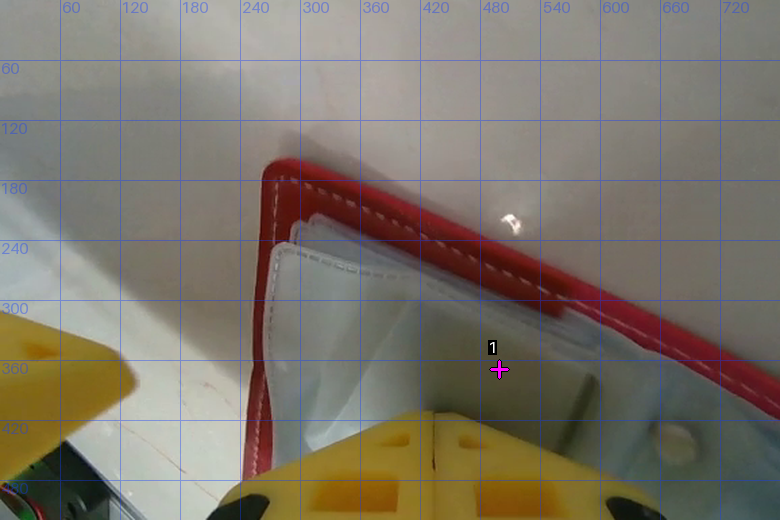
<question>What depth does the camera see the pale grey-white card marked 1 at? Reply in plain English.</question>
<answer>The range from the camera to the pale grey-white card marked 1 is 8.9 centimetres.</answer>
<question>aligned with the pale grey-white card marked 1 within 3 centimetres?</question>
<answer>Yes</answer>
